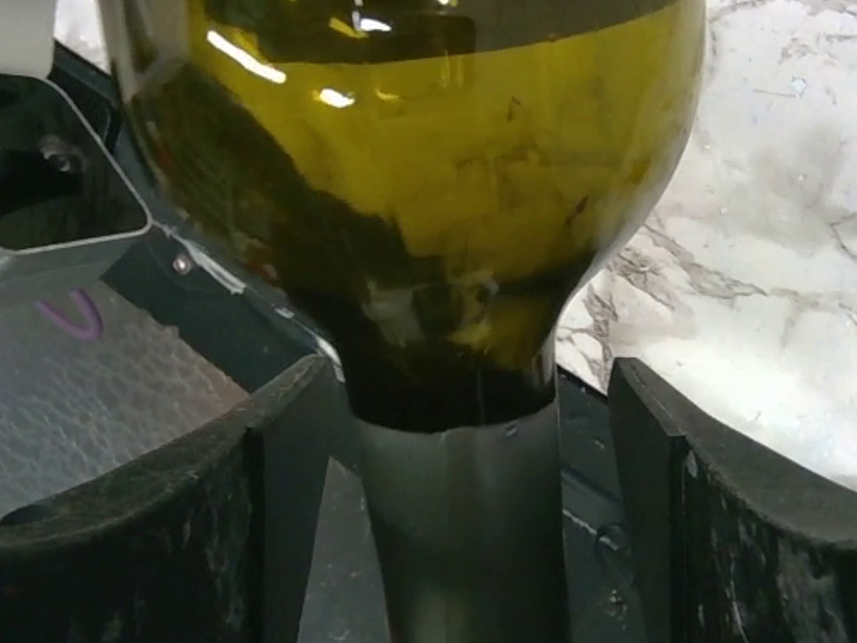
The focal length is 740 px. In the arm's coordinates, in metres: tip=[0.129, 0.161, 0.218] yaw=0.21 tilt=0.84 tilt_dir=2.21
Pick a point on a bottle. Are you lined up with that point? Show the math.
Bottle: pixel (404, 31)
Spot straight below the gripper: (683, 263)
Gap right in the picture: about 0.023 m, ignoring height (the point only appears left of the landing spot because of the viewpoint)
Gap up in the picture: about 0.053 m
Picture right, in the arm's axes = (cos(yaw), sin(yaw)) = (cos(0.21), sin(0.21)) = (0.978, 0.208)
Picture up, in the arm's axes = (-sin(yaw), cos(yaw)) = (-0.208, 0.978)
Move = gap right * picture right + gap up * picture up = 0.023 * (0.978, 0.208) + 0.053 * (-0.208, 0.978) = (0.011, 0.057) m
New position = tip + move = (0.129, 0.161) + (0.011, 0.057) = (0.140, 0.218) m
Length of the move = sqrt(0.011^2 + 0.057^2) = 0.058 m
Lined up (within 0.02 m)? 0.058 >= 0.02, so no
